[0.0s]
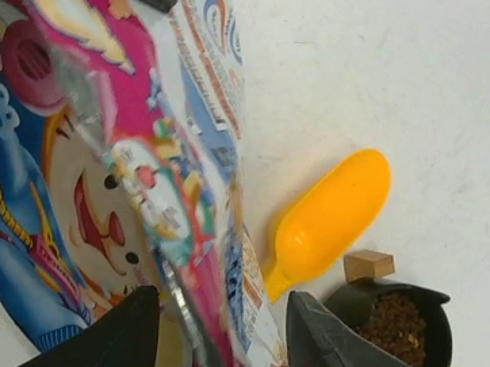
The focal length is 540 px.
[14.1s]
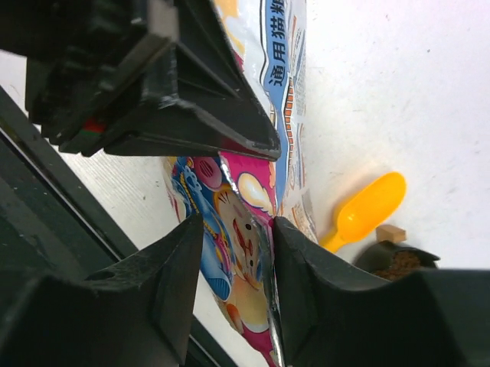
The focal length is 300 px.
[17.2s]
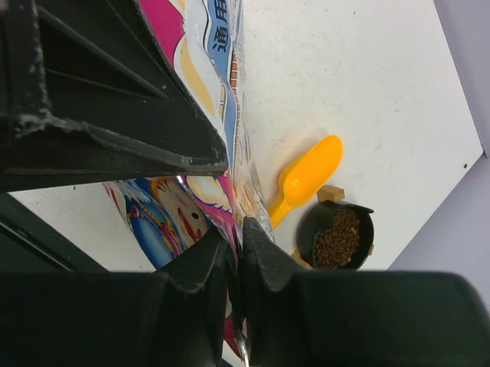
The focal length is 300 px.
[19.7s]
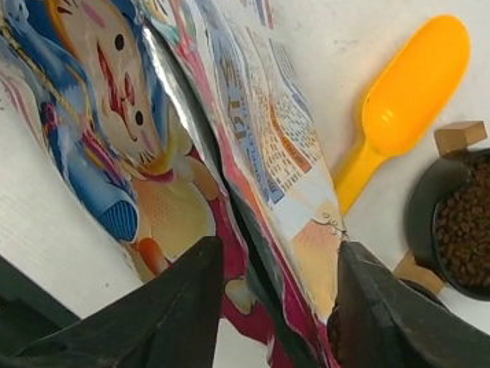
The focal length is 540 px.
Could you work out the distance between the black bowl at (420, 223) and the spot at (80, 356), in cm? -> 39.6 cm or so.
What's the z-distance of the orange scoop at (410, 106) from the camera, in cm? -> Roughly 41.3 cm from the viewpoint.
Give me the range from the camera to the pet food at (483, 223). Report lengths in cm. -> Around 44.3 cm.
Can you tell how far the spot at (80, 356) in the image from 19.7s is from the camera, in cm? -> The spot at (80, 356) in the image from 19.7s sits about 6.8 cm away.
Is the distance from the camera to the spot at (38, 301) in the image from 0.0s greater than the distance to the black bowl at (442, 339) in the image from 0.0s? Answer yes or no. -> No
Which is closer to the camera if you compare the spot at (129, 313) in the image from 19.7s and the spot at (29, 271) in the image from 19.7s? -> Closer: the spot at (129, 313) in the image from 19.7s
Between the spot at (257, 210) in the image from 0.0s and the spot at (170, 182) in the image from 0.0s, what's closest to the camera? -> The spot at (170, 182) in the image from 0.0s is closest.
